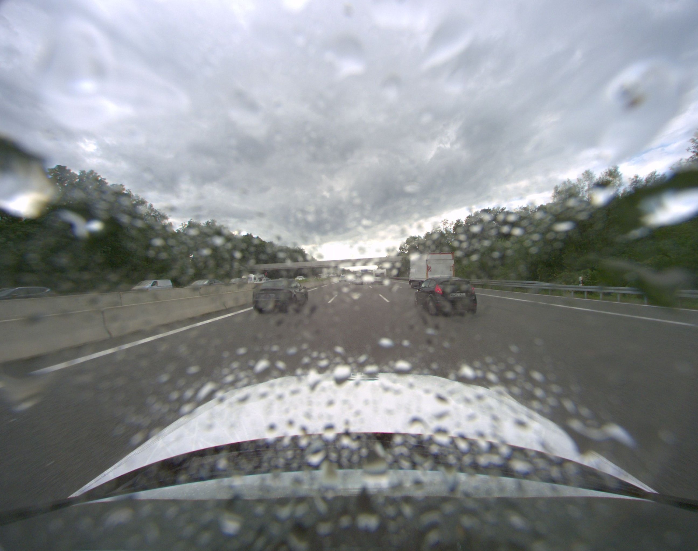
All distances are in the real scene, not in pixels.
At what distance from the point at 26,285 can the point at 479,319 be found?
59142 millimetres

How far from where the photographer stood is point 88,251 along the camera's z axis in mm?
38897

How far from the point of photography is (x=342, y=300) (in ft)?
52.2

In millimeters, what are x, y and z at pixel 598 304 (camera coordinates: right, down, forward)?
(11173, 1391, 11935)

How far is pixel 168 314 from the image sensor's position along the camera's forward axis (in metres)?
9.15

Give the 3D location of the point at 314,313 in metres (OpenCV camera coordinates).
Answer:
(-1.60, 1.59, 10.53)

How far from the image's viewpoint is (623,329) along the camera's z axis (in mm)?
6708

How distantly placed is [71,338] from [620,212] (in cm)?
2869

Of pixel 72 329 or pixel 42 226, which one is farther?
pixel 42 226

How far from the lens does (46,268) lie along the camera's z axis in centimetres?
3918

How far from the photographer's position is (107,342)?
20.9 ft

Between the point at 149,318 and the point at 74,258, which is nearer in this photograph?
the point at 149,318

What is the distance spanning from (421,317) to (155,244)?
72.6 metres

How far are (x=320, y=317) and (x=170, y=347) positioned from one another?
4751 millimetres

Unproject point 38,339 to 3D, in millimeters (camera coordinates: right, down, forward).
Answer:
(-6510, 1341, 5386)

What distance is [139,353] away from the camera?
17.5 ft

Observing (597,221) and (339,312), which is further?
(597,221)

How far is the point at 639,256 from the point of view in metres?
15.5

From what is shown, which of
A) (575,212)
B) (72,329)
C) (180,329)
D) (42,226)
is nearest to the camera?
(72,329)

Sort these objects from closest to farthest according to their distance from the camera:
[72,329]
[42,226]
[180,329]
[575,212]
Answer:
1. [72,329]
2. [180,329]
3. [575,212]
4. [42,226]

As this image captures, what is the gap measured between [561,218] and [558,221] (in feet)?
10.5

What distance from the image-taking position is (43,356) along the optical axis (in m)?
5.29

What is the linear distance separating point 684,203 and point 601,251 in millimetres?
8199
